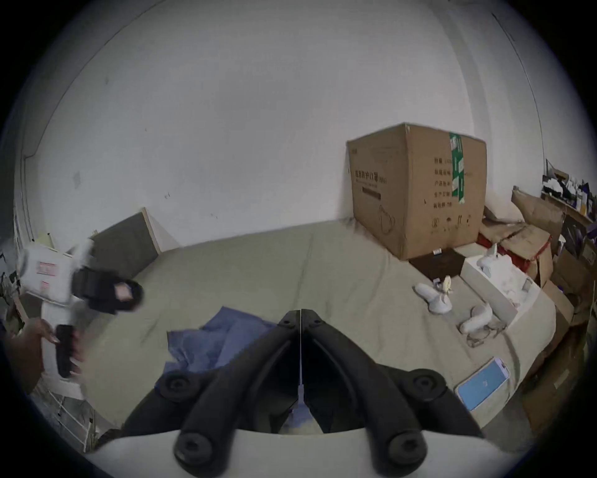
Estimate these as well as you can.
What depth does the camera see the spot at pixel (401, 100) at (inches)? 33.0
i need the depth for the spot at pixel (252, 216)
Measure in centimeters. 112.4
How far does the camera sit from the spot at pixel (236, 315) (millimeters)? 480
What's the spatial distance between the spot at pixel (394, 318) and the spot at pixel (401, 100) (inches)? 52.7
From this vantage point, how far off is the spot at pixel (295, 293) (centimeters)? 54.7
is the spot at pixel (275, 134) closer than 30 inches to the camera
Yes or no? No
